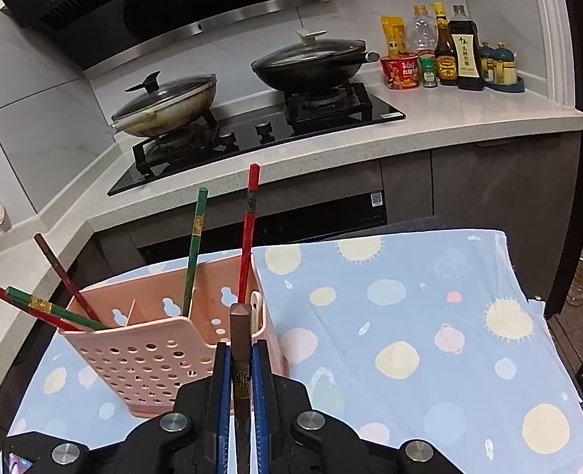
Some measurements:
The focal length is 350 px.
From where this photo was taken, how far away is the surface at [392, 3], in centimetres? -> 100.6 cm
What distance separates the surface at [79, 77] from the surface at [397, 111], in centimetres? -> 106.7 cm
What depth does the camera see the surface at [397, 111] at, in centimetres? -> 78.4 cm
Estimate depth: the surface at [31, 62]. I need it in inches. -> 28.7 in
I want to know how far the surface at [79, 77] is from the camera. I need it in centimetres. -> 100.2 cm
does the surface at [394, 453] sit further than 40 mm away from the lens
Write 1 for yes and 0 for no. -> 1
